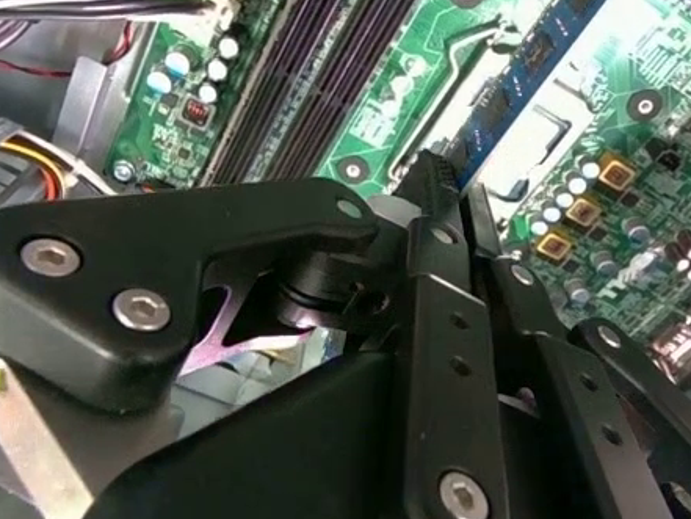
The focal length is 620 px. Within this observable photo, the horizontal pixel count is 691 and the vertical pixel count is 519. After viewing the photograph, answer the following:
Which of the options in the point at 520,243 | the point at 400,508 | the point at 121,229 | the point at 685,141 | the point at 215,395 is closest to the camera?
the point at 400,508

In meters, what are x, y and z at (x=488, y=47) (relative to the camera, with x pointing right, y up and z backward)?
(0.046, 0.069, -0.196)

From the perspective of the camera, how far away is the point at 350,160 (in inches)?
8.97

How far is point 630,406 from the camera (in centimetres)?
11.0

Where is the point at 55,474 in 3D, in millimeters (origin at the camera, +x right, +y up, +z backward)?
(-32, -24, -71)

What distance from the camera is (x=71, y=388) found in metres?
0.074

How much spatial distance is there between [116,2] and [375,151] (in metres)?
0.099

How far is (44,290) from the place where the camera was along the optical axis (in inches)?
2.84

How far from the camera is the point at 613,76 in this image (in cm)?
20.1

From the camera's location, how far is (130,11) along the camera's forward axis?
159mm

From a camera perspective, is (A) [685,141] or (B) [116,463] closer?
(B) [116,463]

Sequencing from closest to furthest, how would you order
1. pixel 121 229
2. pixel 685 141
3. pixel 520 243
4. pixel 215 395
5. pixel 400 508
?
1. pixel 400 508
2. pixel 121 229
3. pixel 685 141
4. pixel 520 243
5. pixel 215 395

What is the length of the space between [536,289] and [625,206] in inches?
5.04

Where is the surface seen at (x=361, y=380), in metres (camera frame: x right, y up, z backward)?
(0.002, -0.016, -0.086)

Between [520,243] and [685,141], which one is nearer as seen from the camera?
[685,141]

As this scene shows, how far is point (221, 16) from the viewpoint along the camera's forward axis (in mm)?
180

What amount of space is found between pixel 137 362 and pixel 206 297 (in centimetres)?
3.1

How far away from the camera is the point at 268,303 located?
11.4 centimetres

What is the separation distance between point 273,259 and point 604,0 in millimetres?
95

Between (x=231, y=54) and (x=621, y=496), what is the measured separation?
0.553 feet

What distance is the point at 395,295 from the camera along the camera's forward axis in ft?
0.358

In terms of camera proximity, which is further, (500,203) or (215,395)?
(215,395)

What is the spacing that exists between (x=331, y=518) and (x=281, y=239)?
48mm
